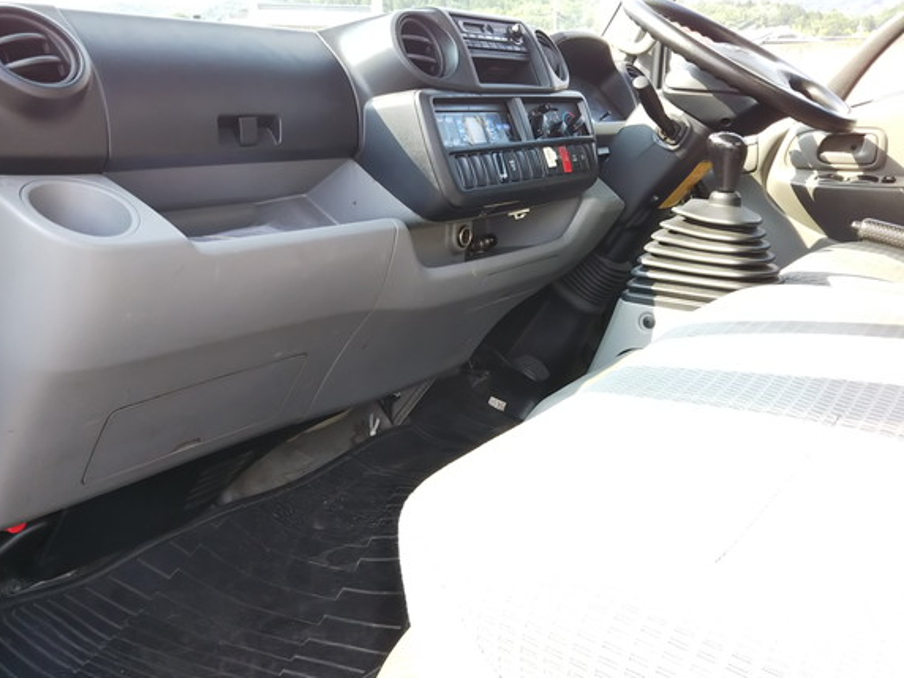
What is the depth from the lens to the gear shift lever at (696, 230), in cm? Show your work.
Edge pixels: (735, 134), (635, 303)
True size across the line of sight ≈ 25.1 cm
Size in the image = √((735 − 635)² + (303 − 134)²) = 196 px
Focal length ≈ 880 px
Distance from the camera = focal length × true size / size in the image = 880 × 25.1 / 196 = 112.7 cm
